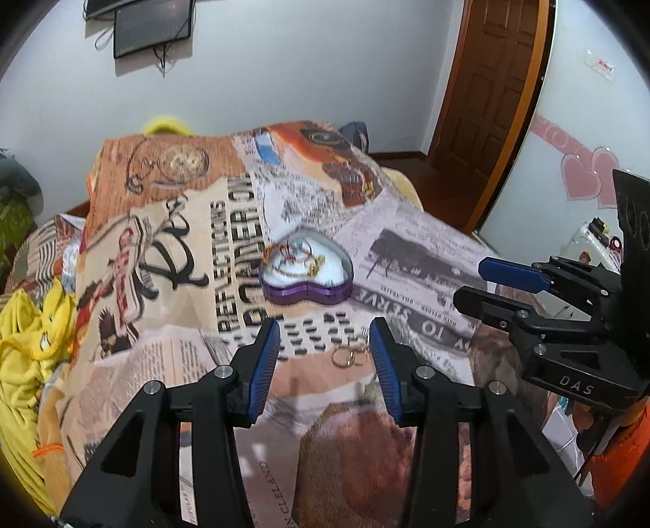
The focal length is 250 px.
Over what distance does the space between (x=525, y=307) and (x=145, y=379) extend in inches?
10.81

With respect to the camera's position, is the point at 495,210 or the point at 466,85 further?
the point at 466,85

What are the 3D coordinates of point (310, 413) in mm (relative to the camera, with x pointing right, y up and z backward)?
(-12, -118, -169)

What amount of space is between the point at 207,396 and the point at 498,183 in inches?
53.34

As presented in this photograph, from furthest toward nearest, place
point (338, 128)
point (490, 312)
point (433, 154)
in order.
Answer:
point (433, 154) > point (338, 128) > point (490, 312)

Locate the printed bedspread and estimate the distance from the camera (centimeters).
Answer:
[170,227], 29.6 centimeters

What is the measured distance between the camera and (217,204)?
34.5 centimetres

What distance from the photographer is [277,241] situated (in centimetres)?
31.6

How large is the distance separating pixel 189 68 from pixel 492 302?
145.6 centimetres

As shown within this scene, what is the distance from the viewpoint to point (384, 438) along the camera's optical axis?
16.2 centimetres

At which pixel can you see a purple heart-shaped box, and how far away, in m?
(307, 292), 0.259 m

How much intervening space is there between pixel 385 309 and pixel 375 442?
14.0 centimetres

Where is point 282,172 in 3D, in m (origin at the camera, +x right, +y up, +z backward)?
(-0.103, 0.211, -0.558)

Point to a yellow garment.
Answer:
[29, 345]

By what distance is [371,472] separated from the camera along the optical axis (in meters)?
0.137

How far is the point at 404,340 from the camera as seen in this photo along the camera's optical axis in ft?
0.778

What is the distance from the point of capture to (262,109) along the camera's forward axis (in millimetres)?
1216

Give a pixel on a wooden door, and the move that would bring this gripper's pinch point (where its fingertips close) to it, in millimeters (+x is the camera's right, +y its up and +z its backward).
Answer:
(492, 81), offset (1221, 1359, -1025)

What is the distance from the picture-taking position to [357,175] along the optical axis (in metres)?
0.503

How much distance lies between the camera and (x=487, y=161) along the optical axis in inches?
58.65

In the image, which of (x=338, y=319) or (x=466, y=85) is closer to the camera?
(x=338, y=319)
